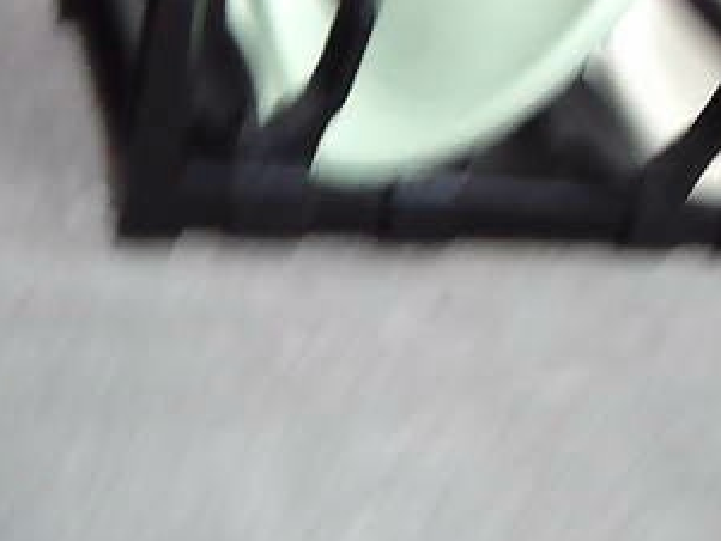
Looking at point (686, 135) and point (226, 147), what sits nearer the lens is point (226, 147).
Relative to the camera, point (468, 137) sits at a depth of 287 mm.
Looking through the camera, point (671, 355) is about 338 mm away.
